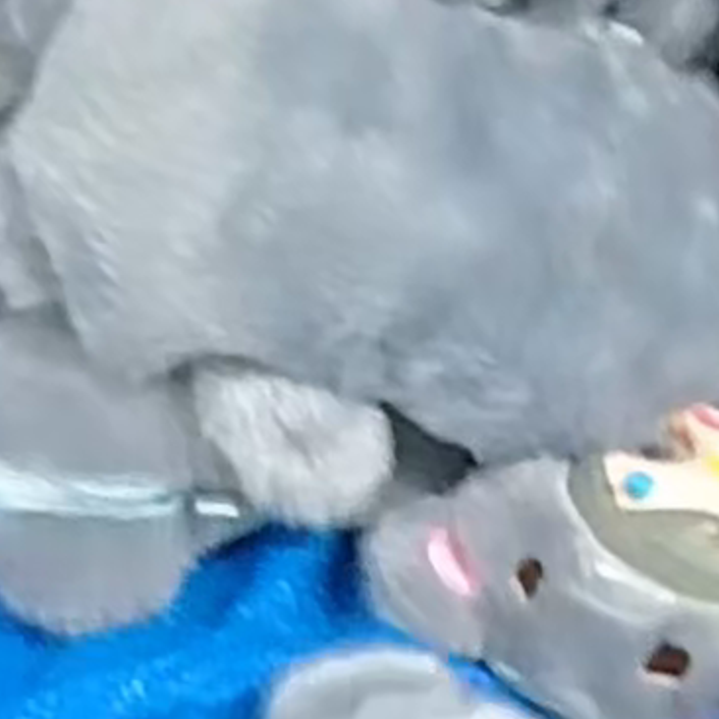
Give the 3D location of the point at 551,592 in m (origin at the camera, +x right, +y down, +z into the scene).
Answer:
(0.045, 0.054, 0.356)

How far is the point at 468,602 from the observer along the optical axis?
1.214 feet

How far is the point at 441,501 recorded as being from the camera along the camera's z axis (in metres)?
0.386

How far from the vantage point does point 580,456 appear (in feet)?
1.246

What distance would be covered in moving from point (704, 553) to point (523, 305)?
0.235ft

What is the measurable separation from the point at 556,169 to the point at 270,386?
0.282 feet

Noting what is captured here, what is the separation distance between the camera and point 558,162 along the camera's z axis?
0.374 metres

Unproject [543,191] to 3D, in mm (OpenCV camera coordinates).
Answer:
(44, -40, 369)

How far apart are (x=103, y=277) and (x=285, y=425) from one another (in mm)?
54

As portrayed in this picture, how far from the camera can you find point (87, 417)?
368 millimetres

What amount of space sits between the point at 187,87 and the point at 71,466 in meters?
0.093

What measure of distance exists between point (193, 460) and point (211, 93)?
0.086 meters

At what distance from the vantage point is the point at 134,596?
37.2 cm

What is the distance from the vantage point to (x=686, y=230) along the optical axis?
380 mm

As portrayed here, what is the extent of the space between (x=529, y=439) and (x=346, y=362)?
0.051 metres

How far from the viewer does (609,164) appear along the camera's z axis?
0.379 m

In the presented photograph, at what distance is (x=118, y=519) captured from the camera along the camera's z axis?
383 millimetres

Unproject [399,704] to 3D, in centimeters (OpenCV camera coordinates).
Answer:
(0.9, 7.4, 32.5)
